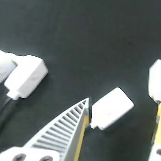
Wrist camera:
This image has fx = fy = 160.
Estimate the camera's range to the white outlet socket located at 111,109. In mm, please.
About 196 mm
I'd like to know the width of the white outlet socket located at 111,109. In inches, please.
About 1.2 in
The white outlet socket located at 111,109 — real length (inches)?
About 2.2 in
